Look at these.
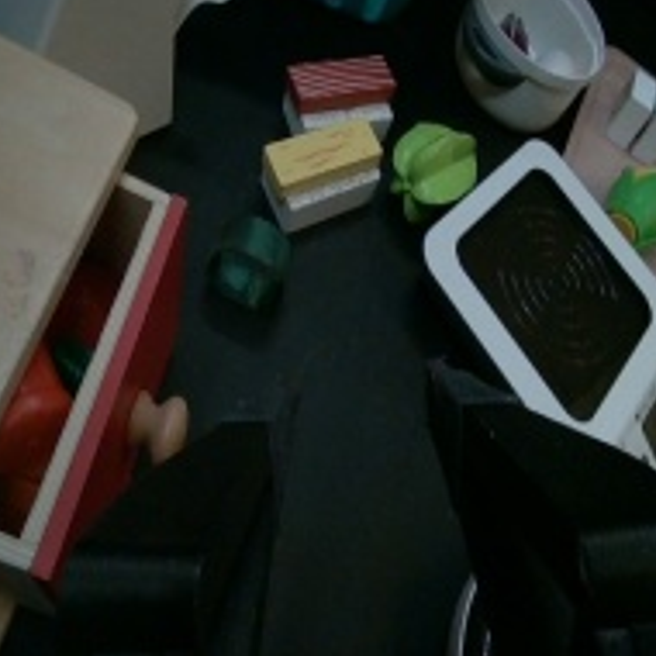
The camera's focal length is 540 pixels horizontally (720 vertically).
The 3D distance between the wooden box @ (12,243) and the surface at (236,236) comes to 13 centimeters.
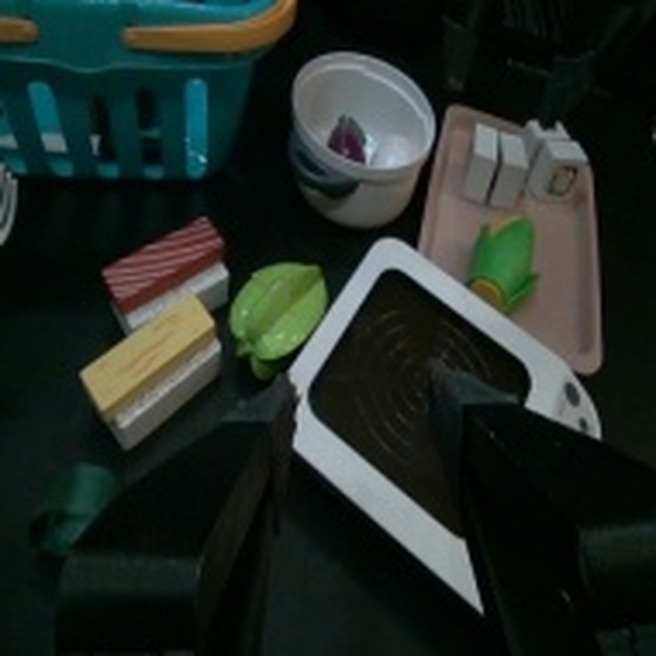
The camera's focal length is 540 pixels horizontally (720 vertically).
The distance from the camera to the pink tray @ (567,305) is 44 centimeters.
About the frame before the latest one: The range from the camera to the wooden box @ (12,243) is 18 centimeters.
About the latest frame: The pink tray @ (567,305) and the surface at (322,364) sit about 23 centimeters from each other.
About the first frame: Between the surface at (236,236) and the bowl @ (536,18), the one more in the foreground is the surface at (236,236).
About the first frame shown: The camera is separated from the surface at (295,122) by 37 centimeters.
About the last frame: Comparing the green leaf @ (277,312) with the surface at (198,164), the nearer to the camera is the green leaf @ (277,312).
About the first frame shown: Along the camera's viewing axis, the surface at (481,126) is 45 centimeters out.
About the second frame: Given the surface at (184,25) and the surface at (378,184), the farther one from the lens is the surface at (378,184).
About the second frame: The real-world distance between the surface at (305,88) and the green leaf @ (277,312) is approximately 17 centimeters.
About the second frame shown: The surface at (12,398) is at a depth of 32 centimeters.
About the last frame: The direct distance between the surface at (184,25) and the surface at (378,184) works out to 16 centimeters.
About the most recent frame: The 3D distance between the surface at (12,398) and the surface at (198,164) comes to 18 centimeters.
